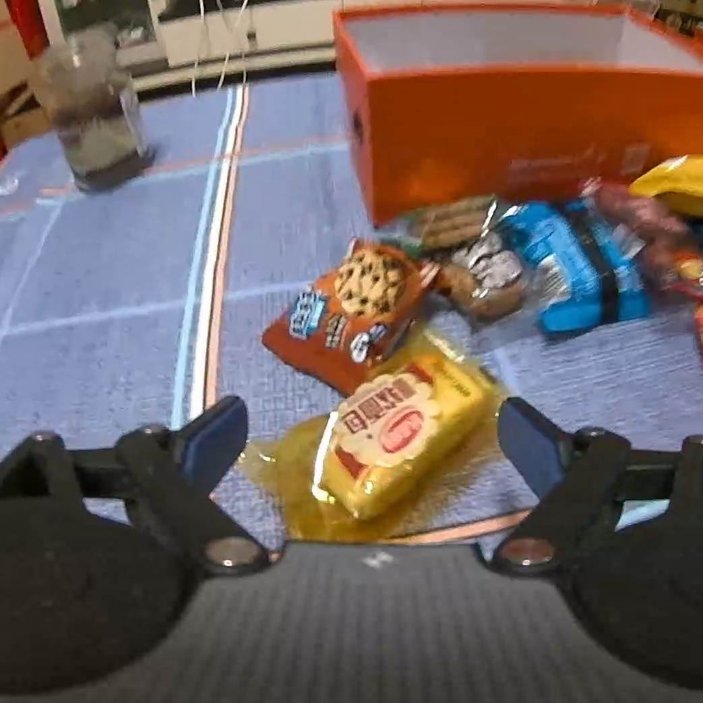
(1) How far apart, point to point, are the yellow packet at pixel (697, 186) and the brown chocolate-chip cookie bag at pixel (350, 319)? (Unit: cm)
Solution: Roughly 21.7 cm in a straight line.
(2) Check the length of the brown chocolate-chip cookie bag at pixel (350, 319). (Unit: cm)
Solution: Best guess, 7.8 cm.
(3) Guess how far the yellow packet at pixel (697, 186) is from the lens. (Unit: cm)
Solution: It's 25.4 cm away.
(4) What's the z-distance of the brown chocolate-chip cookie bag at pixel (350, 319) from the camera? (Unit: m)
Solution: Somewhere near 0.233 m.
